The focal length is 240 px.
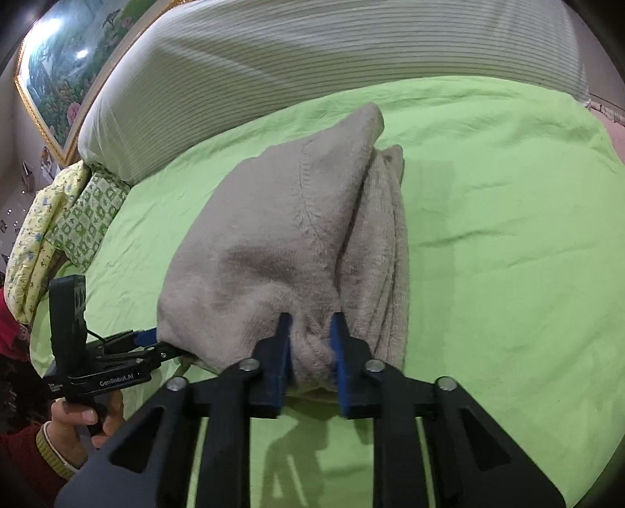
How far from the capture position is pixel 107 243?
490 millimetres

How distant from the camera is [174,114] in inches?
14.66

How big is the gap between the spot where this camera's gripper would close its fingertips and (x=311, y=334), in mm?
21

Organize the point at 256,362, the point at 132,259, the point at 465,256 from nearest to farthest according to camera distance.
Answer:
the point at 256,362 < the point at 465,256 < the point at 132,259

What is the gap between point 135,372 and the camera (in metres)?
0.14

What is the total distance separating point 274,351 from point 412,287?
10.4 cm

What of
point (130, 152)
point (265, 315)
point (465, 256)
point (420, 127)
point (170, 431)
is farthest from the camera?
point (130, 152)

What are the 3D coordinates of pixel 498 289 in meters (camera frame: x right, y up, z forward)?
(0.121, -0.017, 0.122)

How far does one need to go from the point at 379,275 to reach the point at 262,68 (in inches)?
15.44

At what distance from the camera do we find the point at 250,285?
133 millimetres

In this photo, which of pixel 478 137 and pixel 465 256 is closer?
pixel 465 256

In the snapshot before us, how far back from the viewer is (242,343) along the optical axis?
119 mm

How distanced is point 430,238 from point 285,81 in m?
0.35

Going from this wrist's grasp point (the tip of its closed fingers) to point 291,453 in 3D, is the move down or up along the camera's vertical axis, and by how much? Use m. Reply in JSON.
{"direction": "down", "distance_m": 0.091}

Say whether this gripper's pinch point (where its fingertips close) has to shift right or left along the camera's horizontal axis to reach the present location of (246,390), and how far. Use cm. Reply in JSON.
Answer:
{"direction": "left", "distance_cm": 2.2}

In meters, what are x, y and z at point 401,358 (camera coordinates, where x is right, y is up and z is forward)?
(0.051, -0.054, 0.124)

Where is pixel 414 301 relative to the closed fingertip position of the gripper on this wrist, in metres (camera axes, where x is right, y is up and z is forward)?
(0.065, 0.012, 0.016)

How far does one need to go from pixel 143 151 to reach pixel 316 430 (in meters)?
0.67

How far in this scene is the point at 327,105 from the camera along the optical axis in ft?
1.06

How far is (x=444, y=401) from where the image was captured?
0.06 meters

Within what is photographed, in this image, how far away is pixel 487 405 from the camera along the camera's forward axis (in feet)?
0.29

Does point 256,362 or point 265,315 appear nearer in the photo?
point 256,362

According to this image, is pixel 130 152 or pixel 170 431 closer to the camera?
pixel 170 431

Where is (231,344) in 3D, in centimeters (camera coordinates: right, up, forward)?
(-4.4, -4.4, 12.1)

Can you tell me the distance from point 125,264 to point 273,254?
436 millimetres

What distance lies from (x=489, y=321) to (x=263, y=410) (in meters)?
0.13

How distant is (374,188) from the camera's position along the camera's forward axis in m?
0.14
